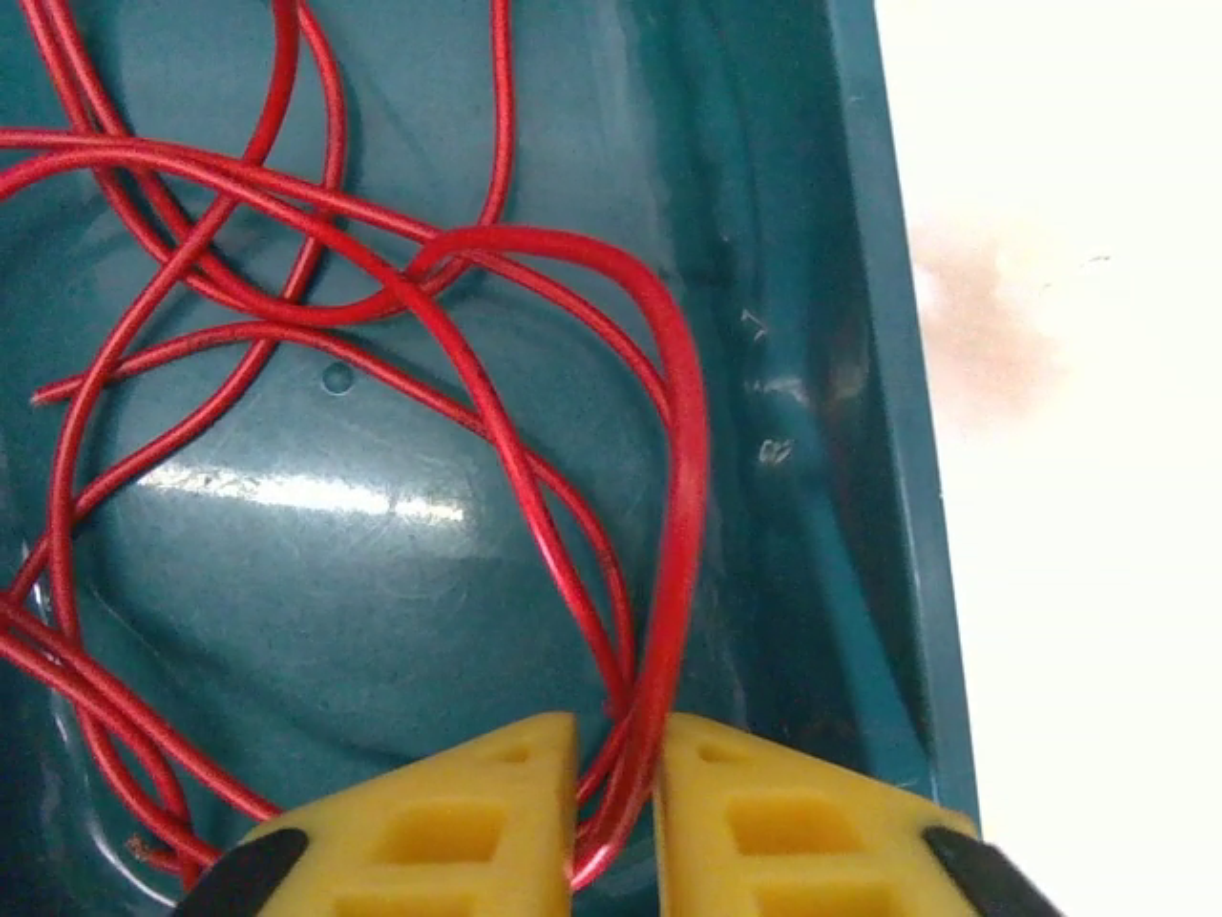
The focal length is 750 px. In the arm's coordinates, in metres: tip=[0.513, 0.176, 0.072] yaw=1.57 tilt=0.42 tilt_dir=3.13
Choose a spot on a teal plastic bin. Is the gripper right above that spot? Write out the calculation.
Teal plastic bin: pixel (888, 383)
Where the gripper would land: (612, 651)
Offset right in the picture ≈ 0.031 m
Offset up in the picture ≈ 0.045 m
Picture right, in the arm's axes = (cos(yaw), sin(yaw)) = (cos(1.57), sin(1.57)) = (0.001, 1.000)
Picture up, in the arm's axes = (-sin(yaw), cos(yaw)) = (-1.000, 0.001)
Move = offset right * picture right + offset up * picture up = 0.031 * (0.001, 1.000) + 0.045 * (-1.000, 0.001) = (-0.045, 0.031) m
New position = tip + move = (0.513, 0.176) + (-0.045, 0.031) = (0.468, 0.207) m
Distance to move = sqrt((-0.045)^2 + 0.031^2) = 0.055 m
Lined up (within 0.02 m)? 0.055 >= 0.02, so no
